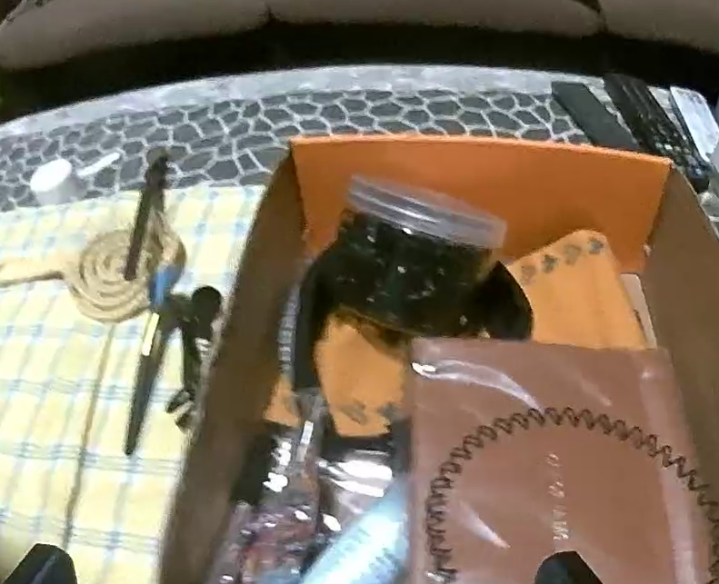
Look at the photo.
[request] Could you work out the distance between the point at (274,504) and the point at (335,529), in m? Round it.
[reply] My estimate is 0.05 metres.
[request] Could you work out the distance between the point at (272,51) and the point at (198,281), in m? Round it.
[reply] My estimate is 0.77 metres.
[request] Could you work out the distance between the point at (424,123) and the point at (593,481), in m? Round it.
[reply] My estimate is 0.36 metres.
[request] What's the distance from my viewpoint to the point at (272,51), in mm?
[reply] About 992 millimetres from the camera.
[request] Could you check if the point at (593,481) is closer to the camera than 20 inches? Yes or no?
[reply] yes
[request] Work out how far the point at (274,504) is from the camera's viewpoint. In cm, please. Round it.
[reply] Its depth is about 21 centimetres.
